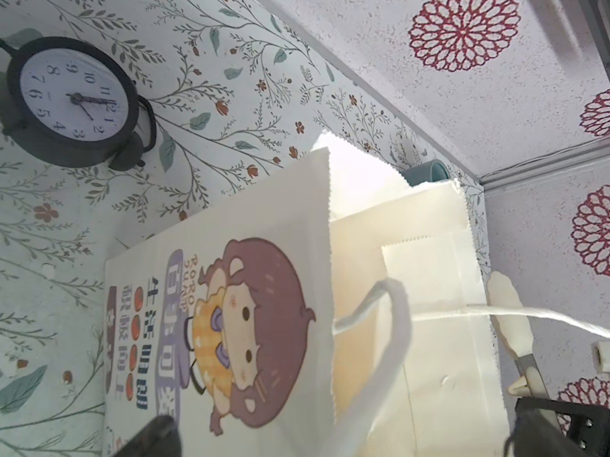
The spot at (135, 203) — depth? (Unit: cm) 37.0
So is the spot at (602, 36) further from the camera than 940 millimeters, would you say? nope
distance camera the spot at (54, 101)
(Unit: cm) 31.5
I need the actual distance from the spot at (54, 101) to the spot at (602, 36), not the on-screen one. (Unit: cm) 58.3
